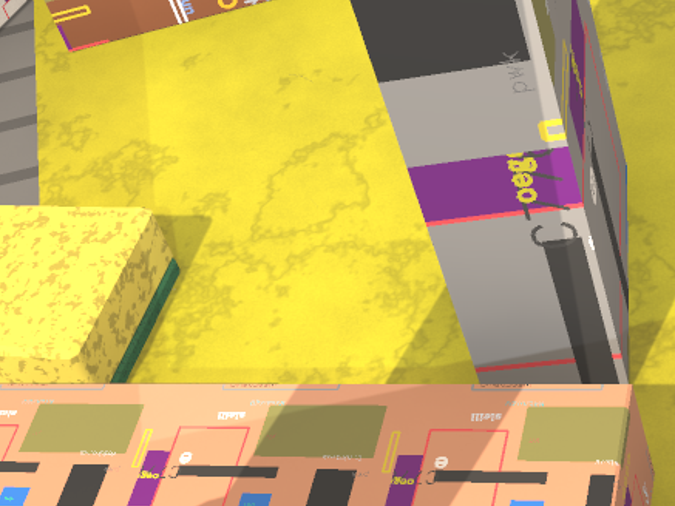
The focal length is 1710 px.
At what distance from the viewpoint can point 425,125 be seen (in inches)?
15.65

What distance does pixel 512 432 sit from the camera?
40.9cm

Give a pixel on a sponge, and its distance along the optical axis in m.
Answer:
(8, 296), 0.509 m

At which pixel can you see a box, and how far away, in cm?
(322,488), 41.3 cm

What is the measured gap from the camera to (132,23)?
639 mm

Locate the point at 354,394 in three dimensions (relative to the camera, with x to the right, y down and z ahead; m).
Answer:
(0.004, 0.036, 0.432)

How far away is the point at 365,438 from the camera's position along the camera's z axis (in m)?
0.420

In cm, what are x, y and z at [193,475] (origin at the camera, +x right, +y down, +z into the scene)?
(-3.6, 5.6, 42.7)

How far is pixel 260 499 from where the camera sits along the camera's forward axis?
1.365 ft

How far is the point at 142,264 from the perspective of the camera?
51.7 cm

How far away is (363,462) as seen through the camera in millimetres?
415

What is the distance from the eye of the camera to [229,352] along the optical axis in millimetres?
508
